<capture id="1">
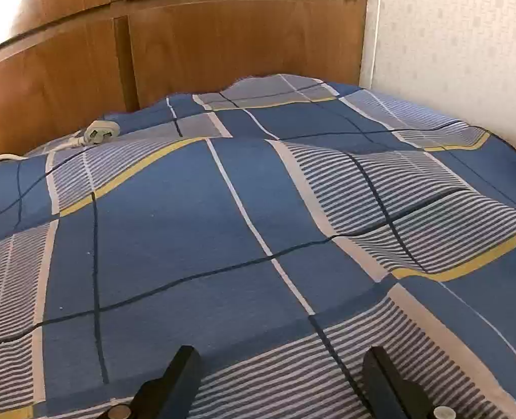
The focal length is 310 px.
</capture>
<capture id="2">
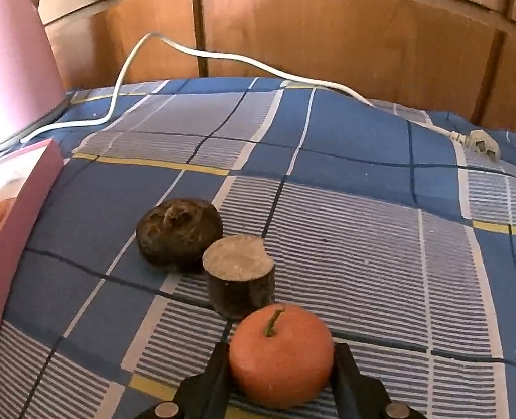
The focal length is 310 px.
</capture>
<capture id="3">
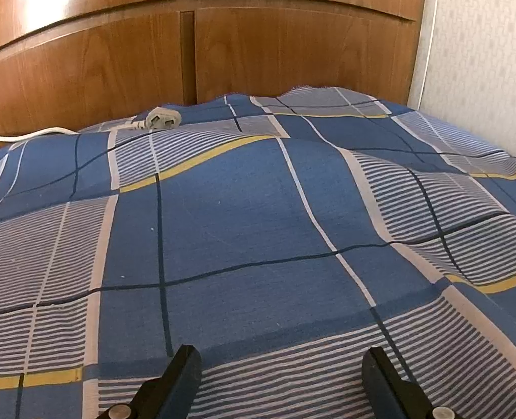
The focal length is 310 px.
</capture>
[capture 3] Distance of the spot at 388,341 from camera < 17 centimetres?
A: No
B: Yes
B
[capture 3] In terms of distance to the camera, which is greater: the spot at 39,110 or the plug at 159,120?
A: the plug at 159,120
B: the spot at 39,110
B
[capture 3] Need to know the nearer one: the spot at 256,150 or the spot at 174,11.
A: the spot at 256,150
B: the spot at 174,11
A
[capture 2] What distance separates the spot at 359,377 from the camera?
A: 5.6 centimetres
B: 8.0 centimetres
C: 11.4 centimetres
B
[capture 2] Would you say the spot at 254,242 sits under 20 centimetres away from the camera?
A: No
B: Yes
B
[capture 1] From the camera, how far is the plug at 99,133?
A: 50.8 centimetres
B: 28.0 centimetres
B
